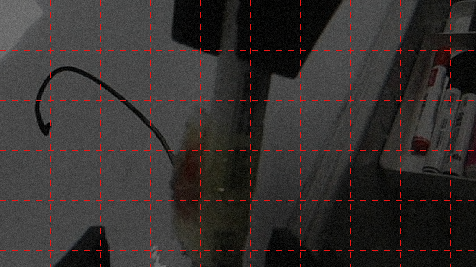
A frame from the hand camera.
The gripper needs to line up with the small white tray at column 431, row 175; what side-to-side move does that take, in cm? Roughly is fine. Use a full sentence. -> The left-right offset of the small white tray at column 431, row 175 with respect to the end effector is 22 centimeters to the right.
